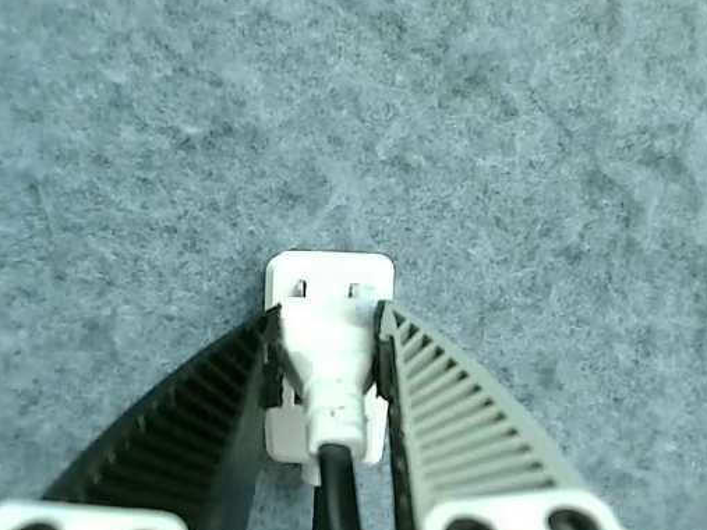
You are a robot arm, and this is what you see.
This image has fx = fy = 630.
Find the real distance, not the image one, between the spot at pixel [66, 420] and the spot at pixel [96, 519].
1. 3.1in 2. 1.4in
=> 1
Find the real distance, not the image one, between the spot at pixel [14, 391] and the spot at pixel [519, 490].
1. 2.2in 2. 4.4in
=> 2
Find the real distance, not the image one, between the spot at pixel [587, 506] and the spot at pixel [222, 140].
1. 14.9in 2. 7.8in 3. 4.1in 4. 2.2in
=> 3
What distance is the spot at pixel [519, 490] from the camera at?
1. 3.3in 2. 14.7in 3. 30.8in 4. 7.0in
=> 1
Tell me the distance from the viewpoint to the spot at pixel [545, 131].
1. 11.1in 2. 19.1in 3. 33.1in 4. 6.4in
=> 4
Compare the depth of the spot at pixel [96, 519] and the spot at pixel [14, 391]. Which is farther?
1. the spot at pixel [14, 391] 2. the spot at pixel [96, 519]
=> 1
